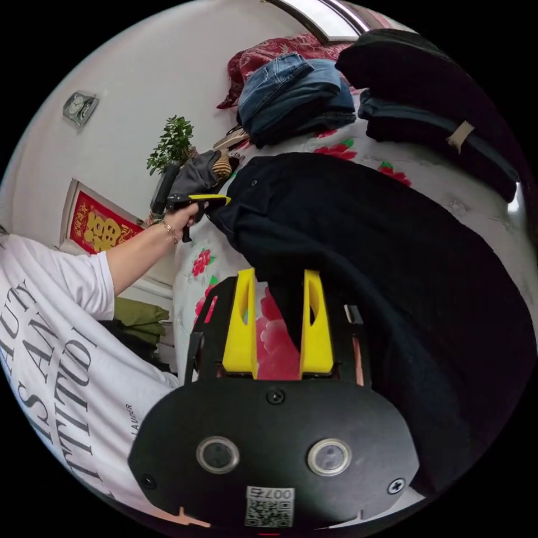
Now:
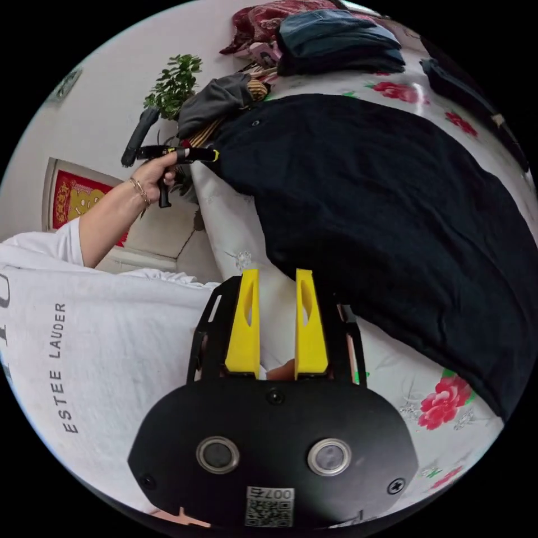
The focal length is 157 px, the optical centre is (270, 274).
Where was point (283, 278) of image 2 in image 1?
hidden
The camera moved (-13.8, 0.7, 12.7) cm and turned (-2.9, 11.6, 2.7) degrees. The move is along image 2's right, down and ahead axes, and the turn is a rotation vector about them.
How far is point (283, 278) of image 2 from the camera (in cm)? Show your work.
In image 1: hidden, so can't triangulate
Depth by eye ≈ 17.1 cm
